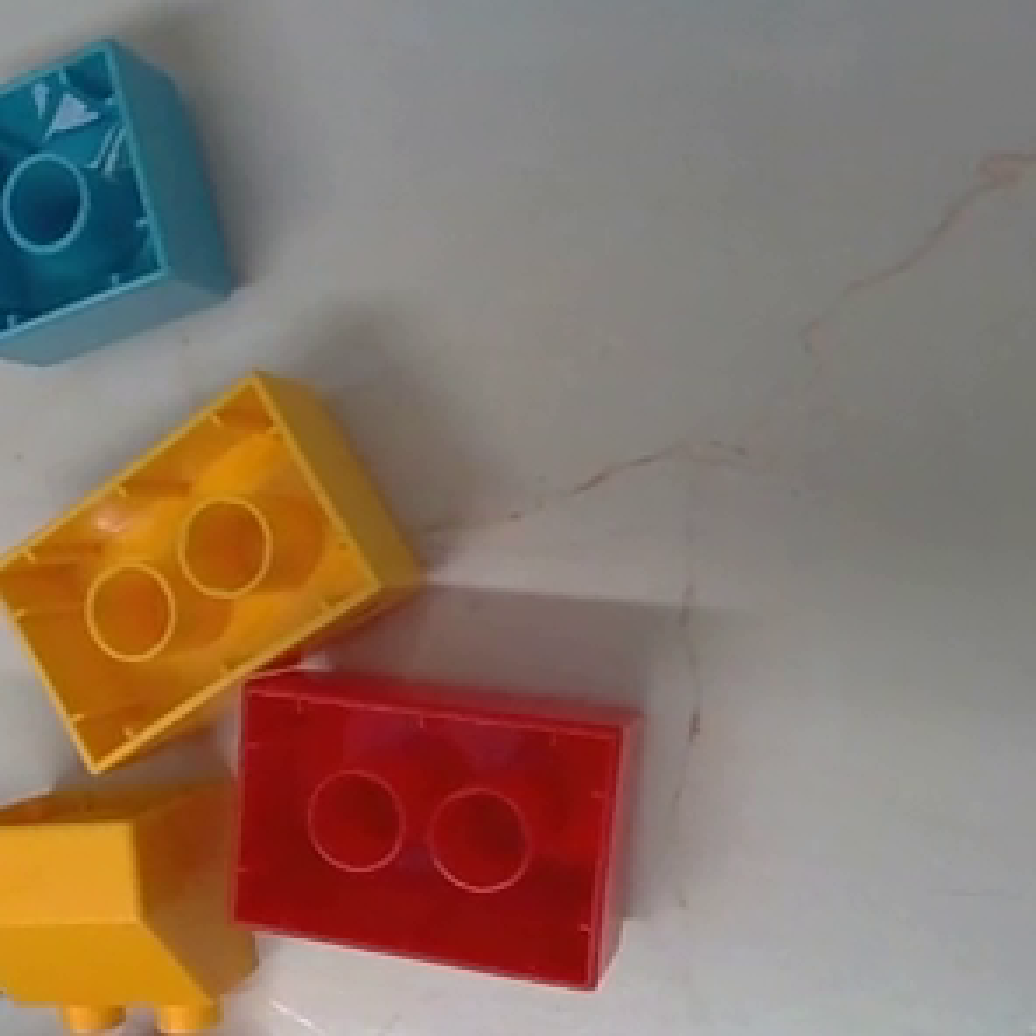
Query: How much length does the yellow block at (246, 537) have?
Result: 0.050 meters
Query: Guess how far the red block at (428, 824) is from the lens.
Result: 0.169 meters
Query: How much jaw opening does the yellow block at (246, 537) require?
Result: 0.030 meters
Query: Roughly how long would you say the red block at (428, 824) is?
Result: 0.049 meters
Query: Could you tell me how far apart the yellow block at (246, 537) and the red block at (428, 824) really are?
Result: 0.044 meters
